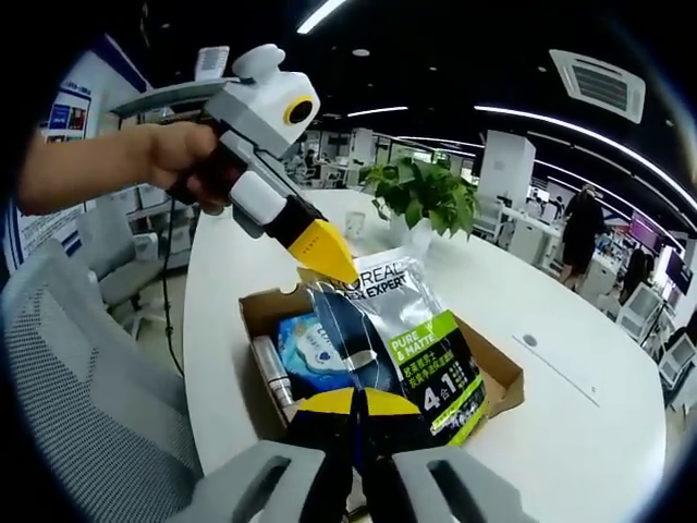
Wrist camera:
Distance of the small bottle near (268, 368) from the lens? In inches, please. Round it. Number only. 10
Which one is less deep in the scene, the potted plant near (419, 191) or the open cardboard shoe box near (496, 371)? open cardboard shoe box
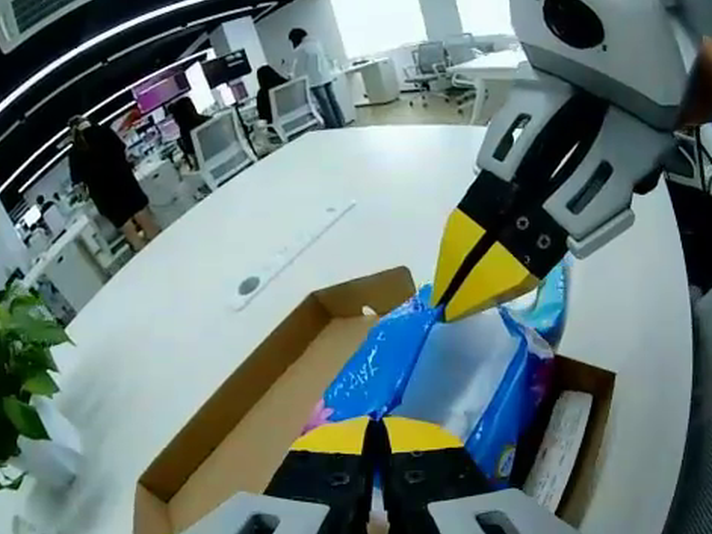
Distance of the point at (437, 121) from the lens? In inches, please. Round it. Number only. 128
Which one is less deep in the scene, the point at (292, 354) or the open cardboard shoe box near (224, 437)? open cardboard shoe box near (224, 437)
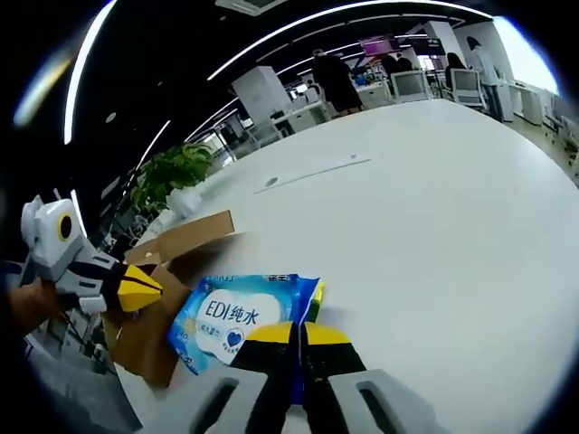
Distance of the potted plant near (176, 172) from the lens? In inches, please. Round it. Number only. 23
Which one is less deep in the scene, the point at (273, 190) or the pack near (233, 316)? pack near (233, 316)
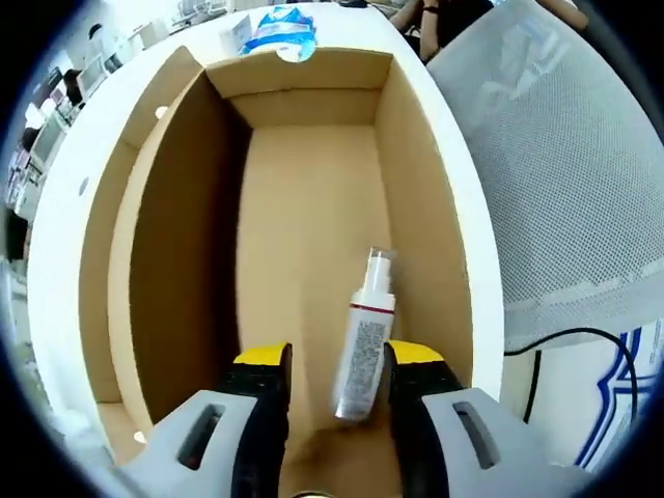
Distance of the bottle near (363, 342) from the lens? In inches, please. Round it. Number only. 5
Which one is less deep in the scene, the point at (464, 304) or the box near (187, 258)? point at (464, 304)
